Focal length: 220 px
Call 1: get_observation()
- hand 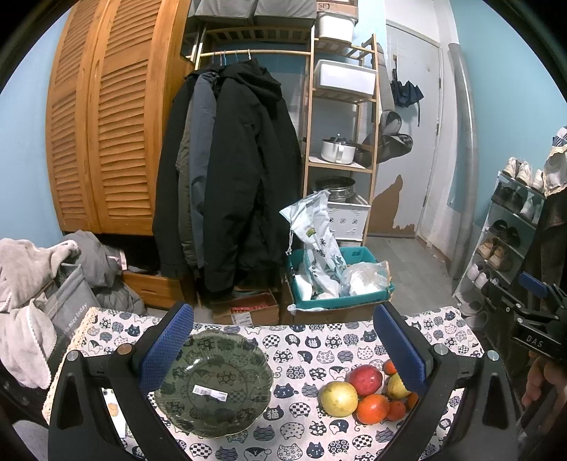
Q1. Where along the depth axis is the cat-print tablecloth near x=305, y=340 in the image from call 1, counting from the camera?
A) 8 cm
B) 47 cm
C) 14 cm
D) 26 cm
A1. B

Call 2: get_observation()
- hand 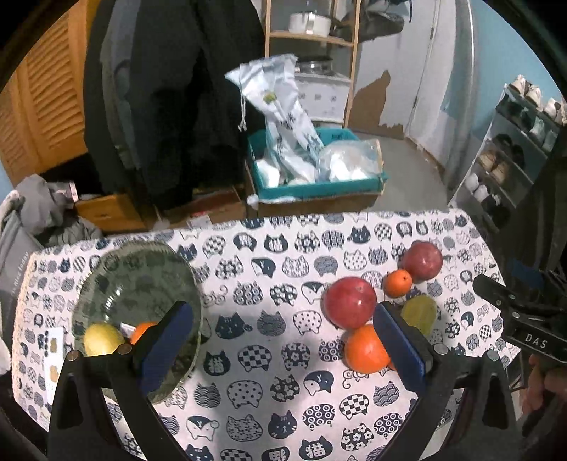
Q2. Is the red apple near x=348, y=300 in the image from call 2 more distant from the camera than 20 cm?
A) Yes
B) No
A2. A

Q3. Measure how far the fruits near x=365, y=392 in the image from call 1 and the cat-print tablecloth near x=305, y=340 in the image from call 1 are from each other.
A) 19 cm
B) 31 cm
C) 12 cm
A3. A

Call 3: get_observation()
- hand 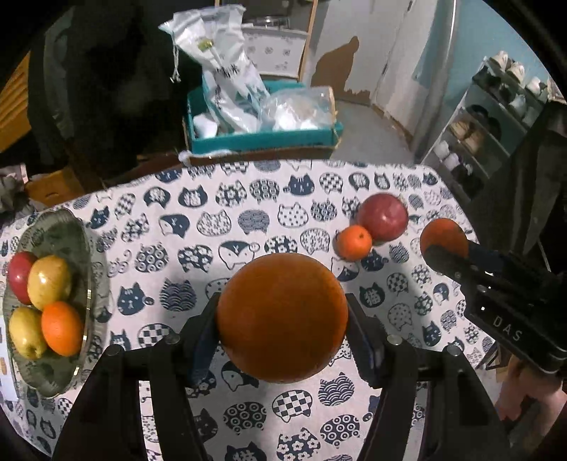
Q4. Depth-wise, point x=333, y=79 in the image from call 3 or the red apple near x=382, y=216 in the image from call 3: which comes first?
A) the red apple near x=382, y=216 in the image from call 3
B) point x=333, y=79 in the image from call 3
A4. A

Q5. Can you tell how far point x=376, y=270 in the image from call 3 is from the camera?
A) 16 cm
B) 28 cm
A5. B

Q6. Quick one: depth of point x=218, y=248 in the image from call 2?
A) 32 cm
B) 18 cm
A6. A

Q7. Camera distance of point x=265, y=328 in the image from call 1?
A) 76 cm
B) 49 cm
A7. B

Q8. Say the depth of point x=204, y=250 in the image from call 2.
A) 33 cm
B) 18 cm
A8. A

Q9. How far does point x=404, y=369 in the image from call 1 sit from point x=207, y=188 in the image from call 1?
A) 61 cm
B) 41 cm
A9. A

